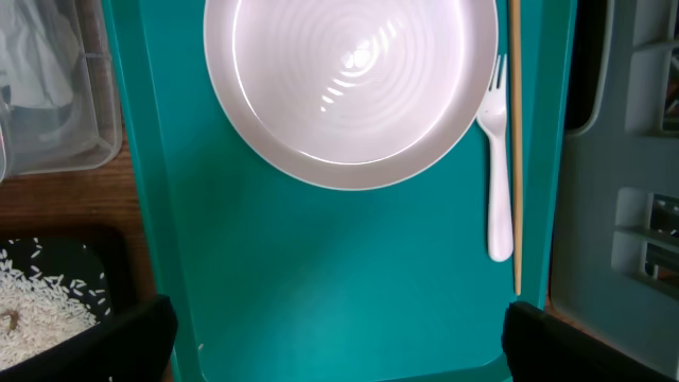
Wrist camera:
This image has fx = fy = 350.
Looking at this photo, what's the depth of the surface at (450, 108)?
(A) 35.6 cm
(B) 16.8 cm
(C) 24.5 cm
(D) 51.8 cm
(C) 24.5 cm
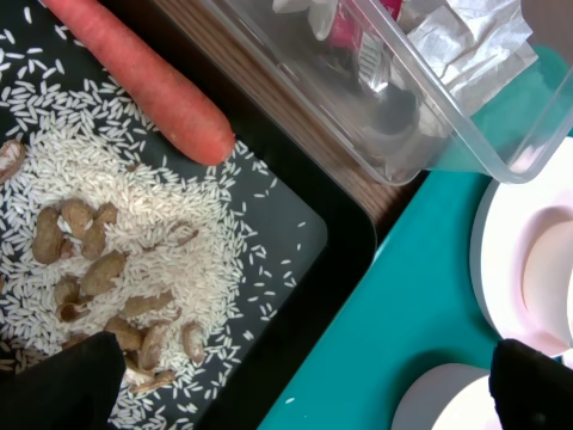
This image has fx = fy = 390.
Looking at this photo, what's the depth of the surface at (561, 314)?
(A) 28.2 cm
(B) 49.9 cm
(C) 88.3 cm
(A) 28.2 cm
